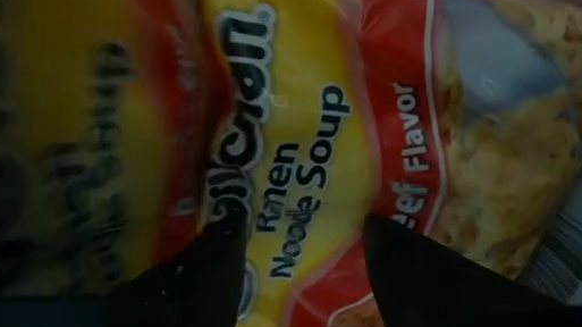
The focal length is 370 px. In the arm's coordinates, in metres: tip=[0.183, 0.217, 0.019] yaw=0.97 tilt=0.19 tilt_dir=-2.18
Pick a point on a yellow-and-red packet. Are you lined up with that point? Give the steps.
Yellow-and-red packet: pixel (308, 187)
Where the gripper would land: (310, 232)
Gap right in the image ≈ -0.001 m
Gap up in the image ≈ 0.015 m
Image right, in the arm's axes = (cos(yaw), sin(yaw)) = (cos(0.97), sin(0.97)) = (0.565, 0.825)
Image up, in the arm's axes = (-sin(yaw), cos(yaw)) = (-0.825, 0.565)
Move = gap right × image right + gap up × image up = -0.001 × (0.565, 0.825) + 0.015 × (-0.825, 0.565) = (-0.013, 0.008) m
Target = tip + move = (0.183, 0.217) + (-0.013, 0.008) = (0.170, 0.225) m
Length of the move = √((-0.013)² + 0.008²) = 0.015 m
Lined up (within 0.02 m)? 0.015 < 0.02, so yes
